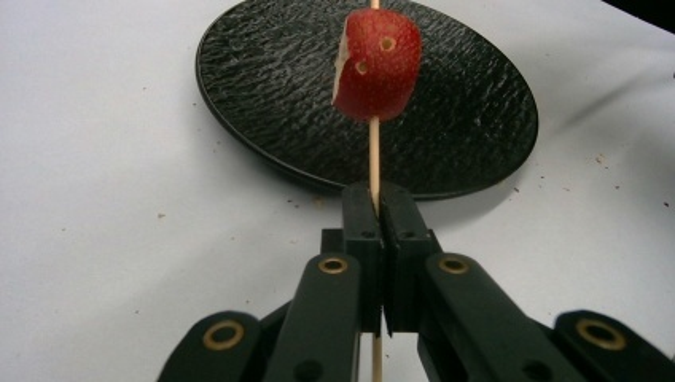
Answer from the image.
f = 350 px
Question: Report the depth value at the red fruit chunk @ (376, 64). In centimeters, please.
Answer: 8.6 centimeters

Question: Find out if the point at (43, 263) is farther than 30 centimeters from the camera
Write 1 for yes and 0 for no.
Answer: 0

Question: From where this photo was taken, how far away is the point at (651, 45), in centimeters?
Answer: 35.8 centimeters

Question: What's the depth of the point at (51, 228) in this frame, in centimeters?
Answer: 14.2 centimeters

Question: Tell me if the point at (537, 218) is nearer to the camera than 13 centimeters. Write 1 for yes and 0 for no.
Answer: 0

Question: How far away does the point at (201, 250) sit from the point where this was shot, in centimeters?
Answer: 14.6 centimeters

